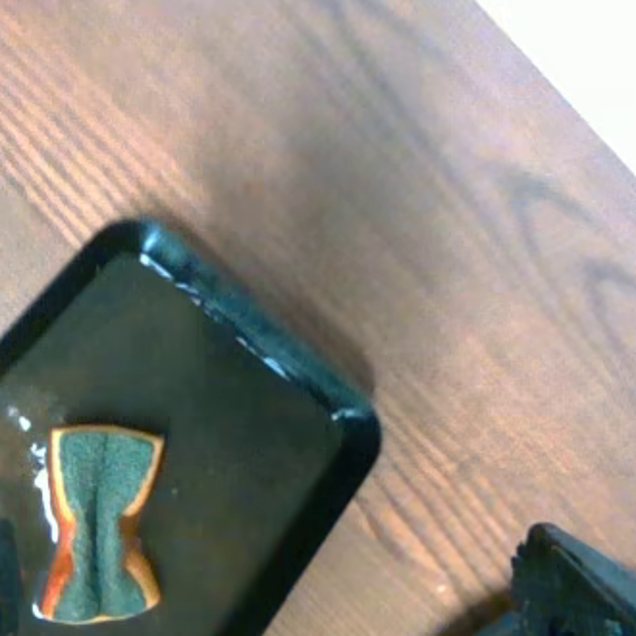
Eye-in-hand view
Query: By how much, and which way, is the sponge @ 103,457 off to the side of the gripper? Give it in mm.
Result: Left 80 mm
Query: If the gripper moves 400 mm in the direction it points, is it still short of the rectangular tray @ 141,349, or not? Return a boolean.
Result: False
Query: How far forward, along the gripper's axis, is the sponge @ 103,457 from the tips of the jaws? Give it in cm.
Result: Roughly 17.5 cm
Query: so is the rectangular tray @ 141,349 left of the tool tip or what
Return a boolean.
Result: True
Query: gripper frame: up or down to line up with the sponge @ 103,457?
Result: Down
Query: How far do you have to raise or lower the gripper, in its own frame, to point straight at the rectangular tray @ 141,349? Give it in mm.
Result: Down 89 mm
